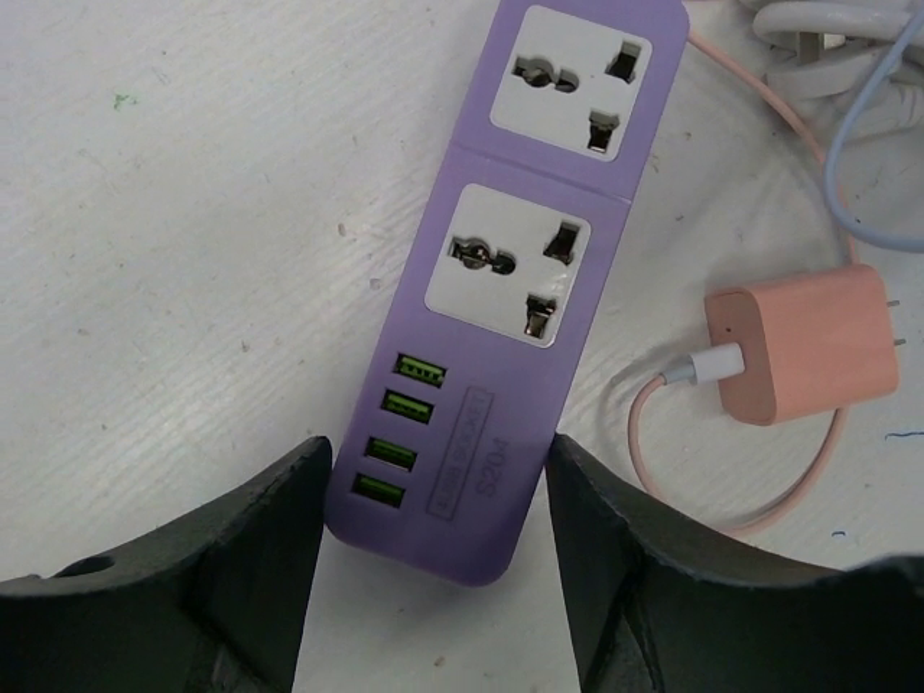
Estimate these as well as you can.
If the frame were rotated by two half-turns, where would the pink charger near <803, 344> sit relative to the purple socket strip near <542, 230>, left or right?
right

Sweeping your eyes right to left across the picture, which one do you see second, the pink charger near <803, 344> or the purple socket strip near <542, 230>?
the purple socket strip

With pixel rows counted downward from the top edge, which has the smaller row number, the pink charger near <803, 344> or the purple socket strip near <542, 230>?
the purple socket strip

